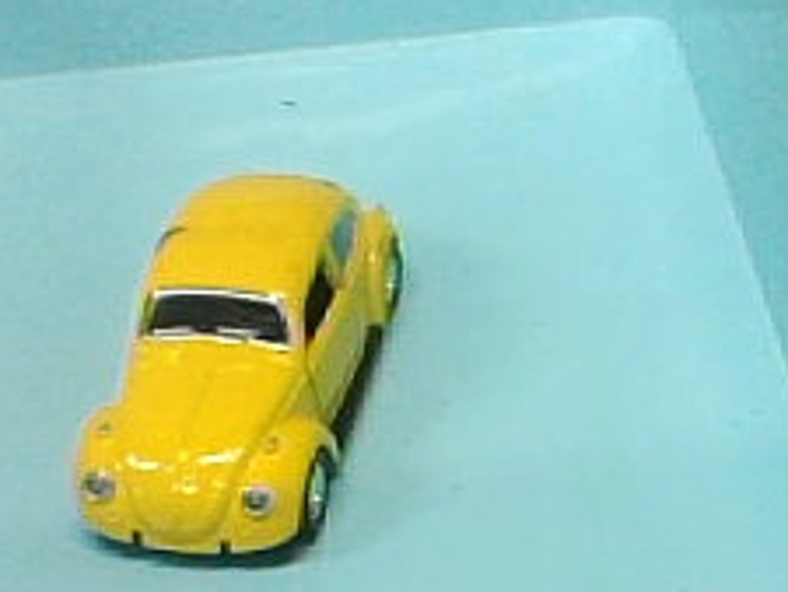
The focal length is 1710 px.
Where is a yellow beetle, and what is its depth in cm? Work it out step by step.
Position in the image: (271, 292)
Edge pixels: (138, 333), (344, 402)
Span in the image = √((344 - 138)² + (402 - 333)²) = 217 px
True span ≈ 4.3 cm
Depth = focal length × true span / span in the image = 1710 × 4.3 / 217 = 33.9 cm
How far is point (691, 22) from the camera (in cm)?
43.6
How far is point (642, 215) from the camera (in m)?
0.403
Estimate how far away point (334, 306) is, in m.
0.347
